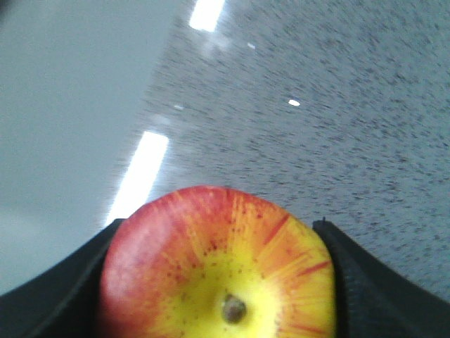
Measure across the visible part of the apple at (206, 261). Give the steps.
True span: about 5.7 cm
Opposite edges: (105, 261), (331, 261)
Apparent span = 331 - 105 = 226 px
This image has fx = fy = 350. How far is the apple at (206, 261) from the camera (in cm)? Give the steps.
Distance = focal length * true span / apparent span = 350 * 5.7 / 226 = 8.8 cm
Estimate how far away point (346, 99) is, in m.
0.289
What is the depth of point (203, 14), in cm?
33.9
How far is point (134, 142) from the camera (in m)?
0.300
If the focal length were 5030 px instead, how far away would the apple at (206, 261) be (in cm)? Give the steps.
Distance = focal length * true span / apparent span = 5030 * 5.7 / 226 = 126.9 cm
